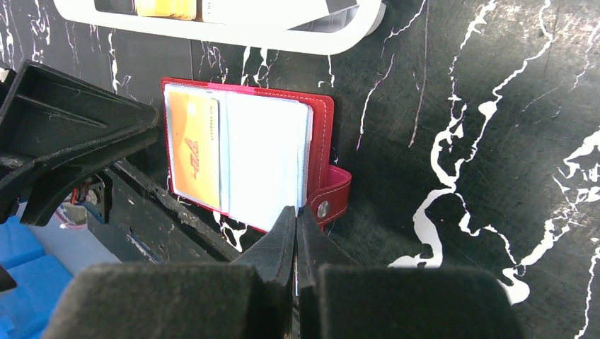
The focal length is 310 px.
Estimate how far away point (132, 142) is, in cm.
25.2
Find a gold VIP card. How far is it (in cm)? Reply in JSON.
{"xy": [192, 109], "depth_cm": 22.9}
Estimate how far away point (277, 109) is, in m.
0.187
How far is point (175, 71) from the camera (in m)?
0.247
